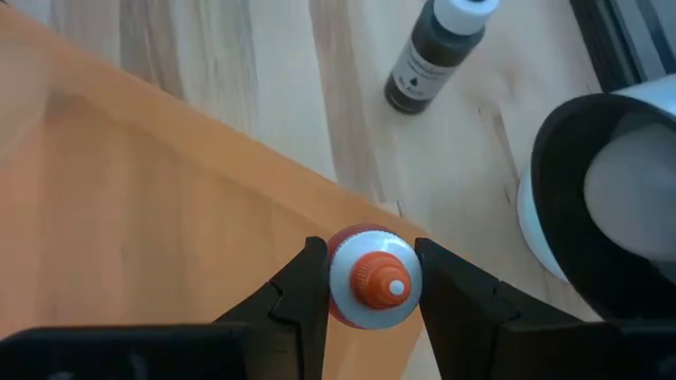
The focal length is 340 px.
If you ran a tape measure from the lens to each object, which of the orange-red cap at (378, 276) or the small bottle at (447, 35) would give the smaller reading? Format: JSON
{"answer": "the orange-red cap"}
If the camera fired its flash, would the small bottle at (447, 35) catch more of that light than the orange-red cap at (378, 276)? Format: JSON
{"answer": "no"}
Pushed sideways the short way to the frame's border, which border does the small bottle at (447, 35) hit, right or left? Format: JSON
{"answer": "right"}
If a hook dragged the small bottle at (447, 35) horizontally until it lined up with the picture's centre, would it move right or left? Format: JSON
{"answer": "left"}
